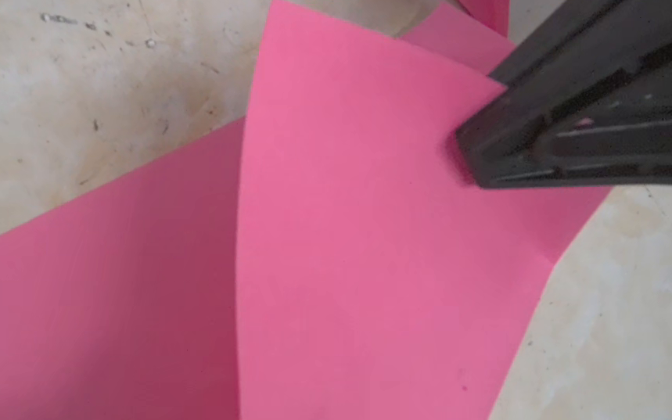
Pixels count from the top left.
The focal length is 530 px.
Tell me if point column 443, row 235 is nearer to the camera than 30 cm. Yes.
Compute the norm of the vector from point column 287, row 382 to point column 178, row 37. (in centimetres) 11.0
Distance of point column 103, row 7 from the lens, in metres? 0.151
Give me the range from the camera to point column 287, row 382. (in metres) 0.098
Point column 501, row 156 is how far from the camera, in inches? 4.8
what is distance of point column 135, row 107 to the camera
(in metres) 0.149
